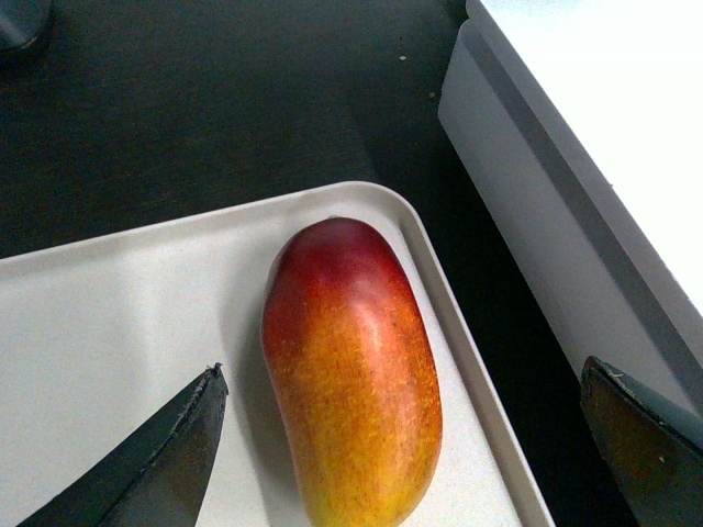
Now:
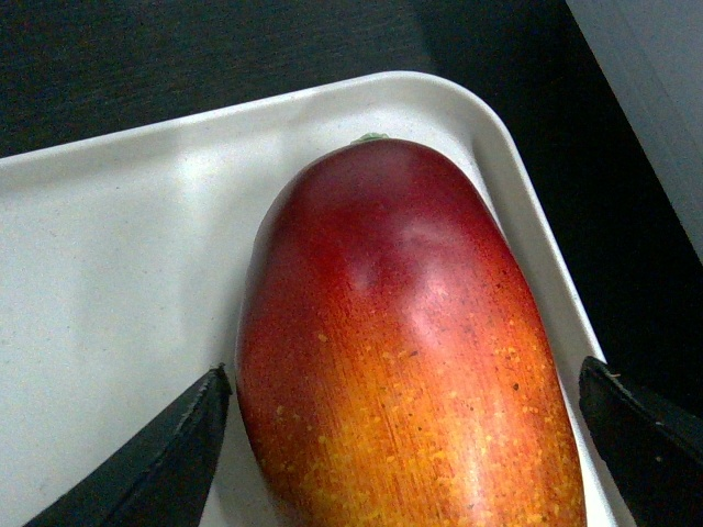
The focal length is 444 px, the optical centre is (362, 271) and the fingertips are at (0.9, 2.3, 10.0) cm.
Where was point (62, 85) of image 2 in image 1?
[145, 190]
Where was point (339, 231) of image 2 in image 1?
[315, 259]
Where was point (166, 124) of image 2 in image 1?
[214, 212]
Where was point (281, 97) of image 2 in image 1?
[283, 196]
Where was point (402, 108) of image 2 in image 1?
[354, 201]
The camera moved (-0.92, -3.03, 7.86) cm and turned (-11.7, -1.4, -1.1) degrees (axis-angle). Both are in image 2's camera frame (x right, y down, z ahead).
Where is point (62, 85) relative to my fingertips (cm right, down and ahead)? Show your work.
Match in image 1: (145, 190)
Lens distortion: small
With the camera's turn undone = (145, 190) rotated by (11.7, 1.4, 1.1) degrees = (148, 88)
Parallax in x = 148 - 62 = 86 px
Pixels from centre = 148 - 362 = -214 px
Depth = (focal length × move right - pixels from centre × move ahead) / parallax = (444 × (-0.92) - (-214) × 7.86) / 86 = (-408.48 - (-1682.04)) / 86 = 1273.56 / 86 = 14.8 cm
Right of the camera = (x - centre x) × depth / focal length = (62 - 362) × 14.8 / 444 = -10.0 cm
Down from the camera = (y - centre y) × depth / focal length = (85 - 271) × 14.8 / 444 = -6.2 cm
From the fingertips = (right, down, depth) - fingertips = (-10.0, -6.2, 14.8) - (0.9, 2.3, 10.0) = (-10.9, -8.5, 4.8) cm
Would the fingertips close on that exact spot? no
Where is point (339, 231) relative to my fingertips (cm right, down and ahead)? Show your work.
Match in image 1: (315, 259)
Lens distortion: small
With the camera's turn undone = (315, 259) rotated by (11.7, 1.4, 1.1) degrees = (326, 166)
Parallax in y = 166 - 231 = -65 px
Pixels from centre = 166 - 271 = -105 px
Depth = (focal length × move down - pixels from centre × move ahead) / parallax = (444 × (-3.03) - (-105) × 7.86) / (-65) = (-1345.32 - (-825.3)) / (-65) = -520.02 / (-65) = 8.0 cm
Right of the camera = (x - centre x) × depth / focal length = (339 - 362) × 8.0 / 444 = -0.4 cm
Down from the camera = (y - centre y) × depth / focal length = (231 - 271) × 8.0 / 444 = -0.7 cm
From the fingertips = (right, down, depth) - fingertips = (-0.4, -0.7, 8.0) - (0.9, 2.3, 10.0) = (-1.3, -3.0, -2.0) cm
Would the fingertips close on that exact spot? no
